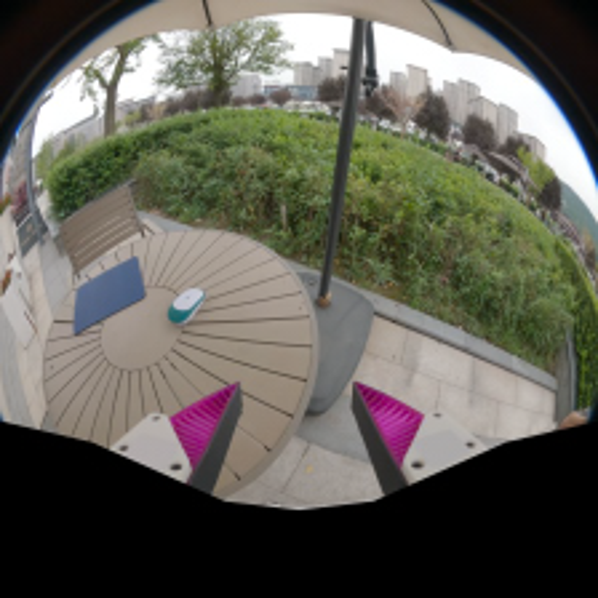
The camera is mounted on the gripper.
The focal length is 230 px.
- measured distance the green hedge at (x=401, y=201) to the round slatted counter at (x=228, y=348): 1.384 m
- the dark parasol pole at (x=340, y=161)/the round slatted counter at (x=228, y=348) farther from lens: The dark parasol pole
- Euclidean the dark blue mouse mat at (x=108, y=294)–the dark parasol pole at (x=340, y=161): 0.849 m
- deeper of the dark blue mouse mat at (x=108, y=294) and the green hedge at (x=401, y=201): The green hedge
- point (x=343, y=356) distance from viewpoint: 1.157 m
- depth reading for point (x=148, y=356): 0.384 m
- 3D distance between point (x=412, y=449) and point (x=118, y=324): 0.585 m
